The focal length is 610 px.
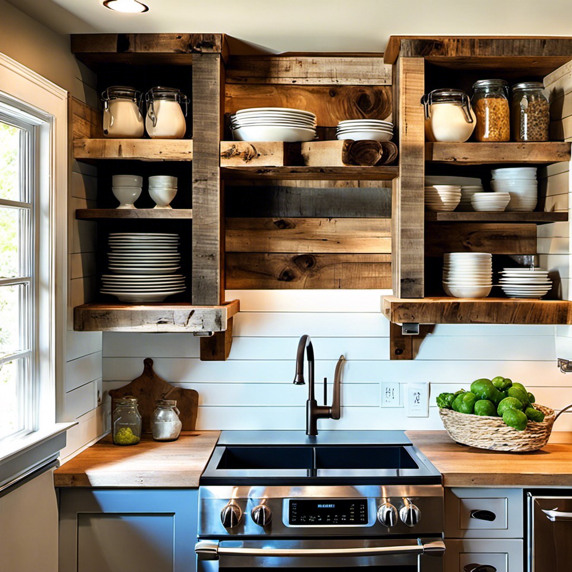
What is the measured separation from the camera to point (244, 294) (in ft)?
8.17

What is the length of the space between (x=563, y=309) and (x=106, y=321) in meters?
1.59

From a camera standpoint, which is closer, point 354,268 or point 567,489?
point 567,489

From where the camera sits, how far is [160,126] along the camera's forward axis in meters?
2.19

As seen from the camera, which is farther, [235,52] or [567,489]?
[235,52]

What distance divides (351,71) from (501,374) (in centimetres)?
136

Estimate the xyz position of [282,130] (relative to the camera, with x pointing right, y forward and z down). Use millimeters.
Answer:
(-13, 2137, -540)

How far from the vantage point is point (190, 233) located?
8.08 feet

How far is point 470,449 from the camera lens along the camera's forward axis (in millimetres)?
2213

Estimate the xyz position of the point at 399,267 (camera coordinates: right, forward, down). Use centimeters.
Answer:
(41, 222, -7)

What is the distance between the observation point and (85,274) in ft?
7.48

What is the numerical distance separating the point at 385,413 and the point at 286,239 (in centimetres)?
82

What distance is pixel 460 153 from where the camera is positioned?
2203mm

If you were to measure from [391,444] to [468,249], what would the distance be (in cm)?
83

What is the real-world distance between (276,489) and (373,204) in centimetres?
117

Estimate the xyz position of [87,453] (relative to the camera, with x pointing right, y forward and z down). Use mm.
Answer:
(-702, 2174, 593)

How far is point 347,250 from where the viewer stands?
2.48 m

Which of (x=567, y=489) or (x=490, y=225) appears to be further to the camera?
(x=490, y=225)

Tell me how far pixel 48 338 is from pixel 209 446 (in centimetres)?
71

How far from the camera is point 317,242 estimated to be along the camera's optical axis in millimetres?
2477

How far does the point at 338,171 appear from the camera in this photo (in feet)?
7.13
